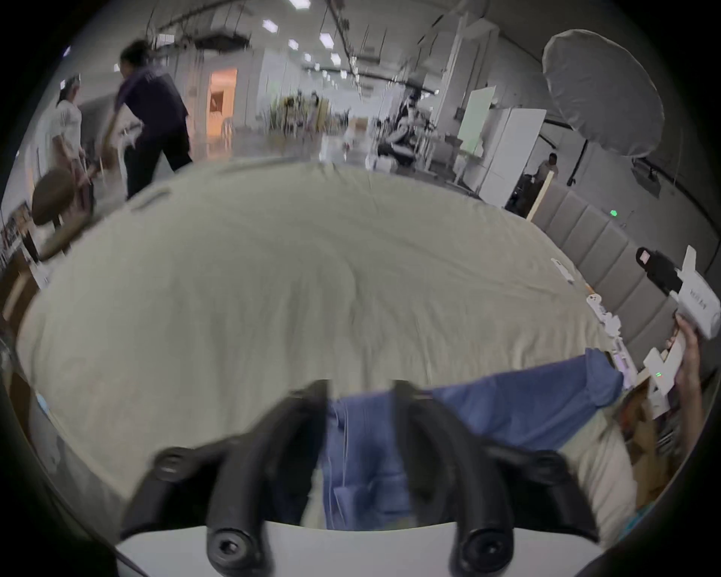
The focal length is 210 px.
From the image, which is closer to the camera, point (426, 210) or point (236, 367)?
point (236, 367)

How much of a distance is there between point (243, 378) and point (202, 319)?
0.097 metres

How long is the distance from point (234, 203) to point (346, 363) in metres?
0.460

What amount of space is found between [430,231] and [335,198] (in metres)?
0.253

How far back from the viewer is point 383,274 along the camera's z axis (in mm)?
338

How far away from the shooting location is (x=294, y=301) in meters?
0.267

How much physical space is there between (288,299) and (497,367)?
30.3cm

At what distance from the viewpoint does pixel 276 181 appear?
0.564 meters

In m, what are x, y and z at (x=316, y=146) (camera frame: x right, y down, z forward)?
(-0.867, -2.824, 3.560)

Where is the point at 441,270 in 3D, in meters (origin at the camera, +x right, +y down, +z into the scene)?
(0.150, -0.036, 0.381)

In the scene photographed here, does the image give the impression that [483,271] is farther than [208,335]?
Yes

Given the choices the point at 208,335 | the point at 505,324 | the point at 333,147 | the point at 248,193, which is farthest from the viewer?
the point at 333,147

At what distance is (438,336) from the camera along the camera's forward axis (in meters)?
0.271

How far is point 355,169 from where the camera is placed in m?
0.770

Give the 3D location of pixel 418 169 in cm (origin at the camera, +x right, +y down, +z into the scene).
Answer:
(101.2, -211.2, 332.2)

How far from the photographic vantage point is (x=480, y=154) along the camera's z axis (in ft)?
9.551

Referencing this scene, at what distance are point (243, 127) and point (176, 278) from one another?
7.041 m

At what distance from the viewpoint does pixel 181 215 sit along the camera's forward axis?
37.4cm

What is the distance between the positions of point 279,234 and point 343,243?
4.74 inches

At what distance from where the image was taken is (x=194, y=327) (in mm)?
205

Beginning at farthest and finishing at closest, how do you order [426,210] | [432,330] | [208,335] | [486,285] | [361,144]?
[361,144] → [426,210] → [486,285] → [432,330] → [208,335]

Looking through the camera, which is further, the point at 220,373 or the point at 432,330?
the point at 432,330

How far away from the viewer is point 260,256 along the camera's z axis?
0.315 m
